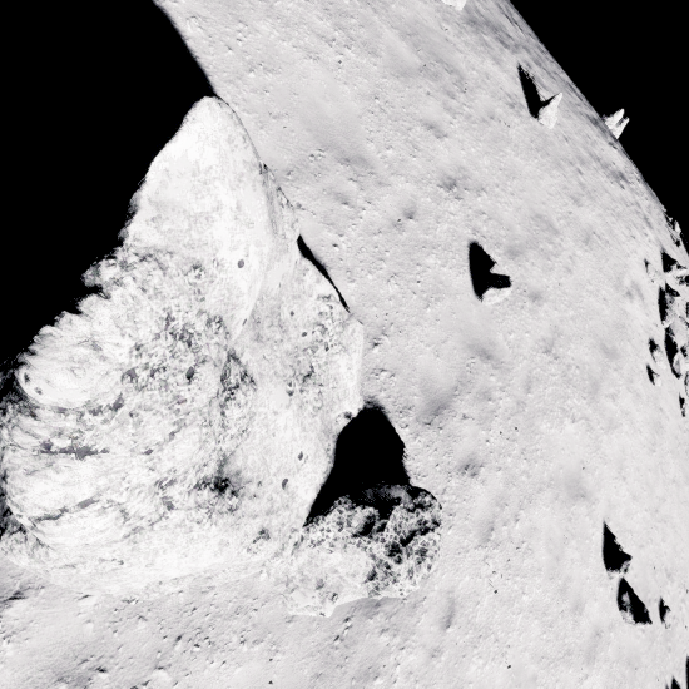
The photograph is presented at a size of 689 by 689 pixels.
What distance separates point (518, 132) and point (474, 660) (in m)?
10.7

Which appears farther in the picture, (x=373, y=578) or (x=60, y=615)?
(x=373, y=578)

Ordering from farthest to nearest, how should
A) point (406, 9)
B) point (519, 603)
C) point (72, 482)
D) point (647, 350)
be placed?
point (647, 350), point (406, 9), point (519, 603), point (72, 482)

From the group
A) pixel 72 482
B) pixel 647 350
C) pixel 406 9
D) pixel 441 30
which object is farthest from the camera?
pixel 647 350

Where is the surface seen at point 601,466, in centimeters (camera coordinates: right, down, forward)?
(606, 288, 932)

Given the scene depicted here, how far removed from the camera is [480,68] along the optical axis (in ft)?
30.7

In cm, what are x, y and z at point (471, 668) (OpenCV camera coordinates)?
(179, 457, 559)

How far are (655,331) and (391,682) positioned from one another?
47.6ft

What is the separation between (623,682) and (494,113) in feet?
41.3

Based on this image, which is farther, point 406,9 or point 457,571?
point 406,9

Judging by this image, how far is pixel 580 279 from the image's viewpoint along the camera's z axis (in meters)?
10.3

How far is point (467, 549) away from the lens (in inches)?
237

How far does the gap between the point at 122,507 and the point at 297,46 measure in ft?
21.2

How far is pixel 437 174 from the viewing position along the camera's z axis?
7.36 metres

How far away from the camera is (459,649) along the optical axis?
5521mm

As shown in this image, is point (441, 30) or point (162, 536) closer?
point (162, 536)

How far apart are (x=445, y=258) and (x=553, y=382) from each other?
3.86 meters

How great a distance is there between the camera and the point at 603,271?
11399 mm

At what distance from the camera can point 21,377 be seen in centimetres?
183

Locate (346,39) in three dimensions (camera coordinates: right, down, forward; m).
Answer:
(0.03, -5.04, 6.67)

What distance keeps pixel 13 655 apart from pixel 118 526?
1747 millimetres

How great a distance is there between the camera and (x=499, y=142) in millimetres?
8937

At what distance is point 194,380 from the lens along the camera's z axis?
7.97 feet
